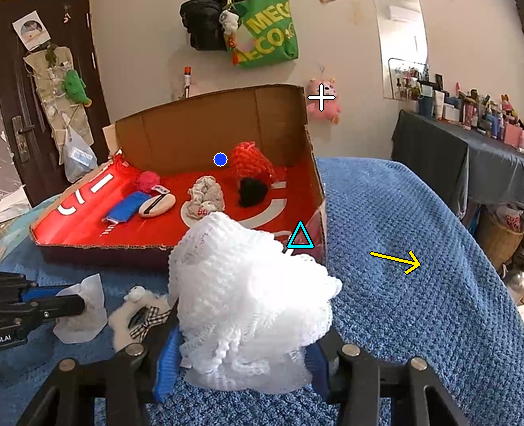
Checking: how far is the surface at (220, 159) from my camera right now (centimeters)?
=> 41.5 cm
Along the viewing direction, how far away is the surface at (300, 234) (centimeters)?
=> 15.7 cm
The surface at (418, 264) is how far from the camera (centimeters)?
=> 18.6 cm
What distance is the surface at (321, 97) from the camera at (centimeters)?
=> 108.3 cm
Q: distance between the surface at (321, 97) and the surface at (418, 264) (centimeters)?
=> 110.3 cm
